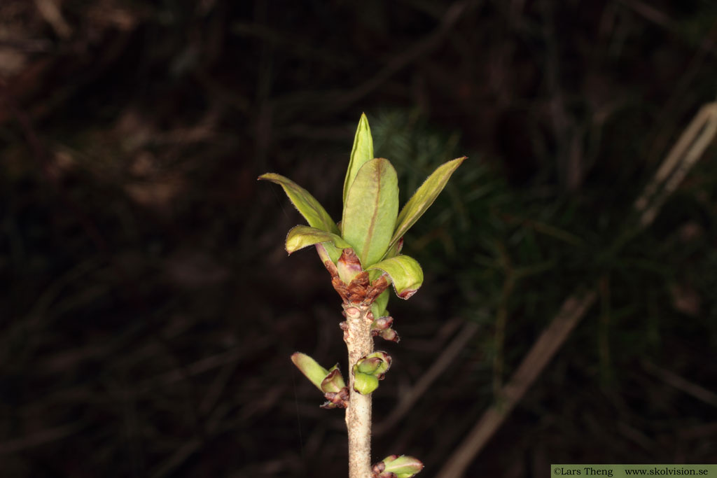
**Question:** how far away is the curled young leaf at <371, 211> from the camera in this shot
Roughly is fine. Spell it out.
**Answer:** one hundred thirty-seven millimetres

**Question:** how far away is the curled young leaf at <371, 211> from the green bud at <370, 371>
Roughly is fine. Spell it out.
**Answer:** twenty-seven millimetres

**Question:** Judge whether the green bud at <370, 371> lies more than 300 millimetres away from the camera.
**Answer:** no

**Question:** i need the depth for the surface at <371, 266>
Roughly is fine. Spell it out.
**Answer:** one hundred forty millimetres

